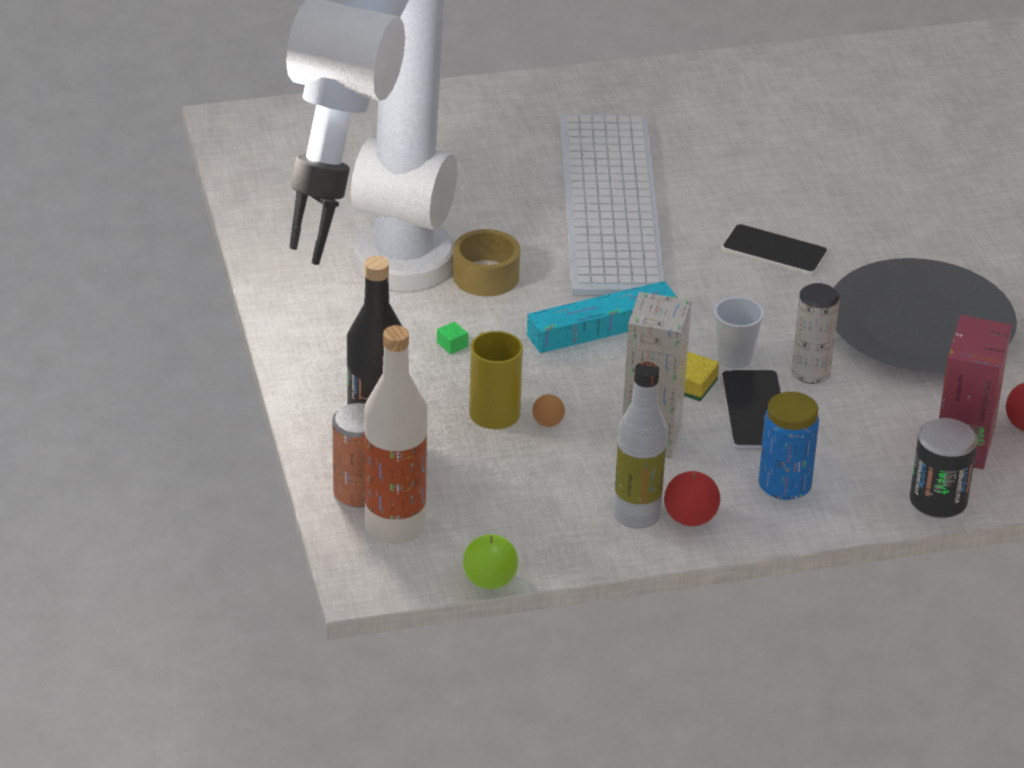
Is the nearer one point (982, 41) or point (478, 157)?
point (478, 157)

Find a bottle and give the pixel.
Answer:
(395, 448)

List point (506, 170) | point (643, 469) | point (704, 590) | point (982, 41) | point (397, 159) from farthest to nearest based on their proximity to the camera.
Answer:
point (704, 590)
point (982, 41)
point (506, 170)
point (397, 159)
point (643, 469)

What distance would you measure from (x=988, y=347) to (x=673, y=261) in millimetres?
573

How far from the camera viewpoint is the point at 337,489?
3.803 m

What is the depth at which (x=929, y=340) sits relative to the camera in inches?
161.69

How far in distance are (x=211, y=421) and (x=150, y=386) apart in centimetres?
15.1

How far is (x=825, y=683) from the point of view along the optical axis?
4877 millimetres

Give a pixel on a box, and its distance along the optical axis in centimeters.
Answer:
(587,318), 406.9 centimeters

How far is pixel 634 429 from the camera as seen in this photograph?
12.152 ft

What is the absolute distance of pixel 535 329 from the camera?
4.061 metres

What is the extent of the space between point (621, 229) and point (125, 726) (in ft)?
3.874

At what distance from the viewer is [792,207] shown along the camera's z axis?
4352 mm

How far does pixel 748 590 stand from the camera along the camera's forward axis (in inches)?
198.68

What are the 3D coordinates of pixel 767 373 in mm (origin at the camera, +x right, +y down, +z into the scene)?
(341, -14, 4034)

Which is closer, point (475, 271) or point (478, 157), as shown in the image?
point (475, 271)

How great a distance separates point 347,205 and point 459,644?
918mm

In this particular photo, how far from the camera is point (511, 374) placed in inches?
153.16

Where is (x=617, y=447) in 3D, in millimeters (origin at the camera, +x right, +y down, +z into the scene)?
(131, 79, 3748)
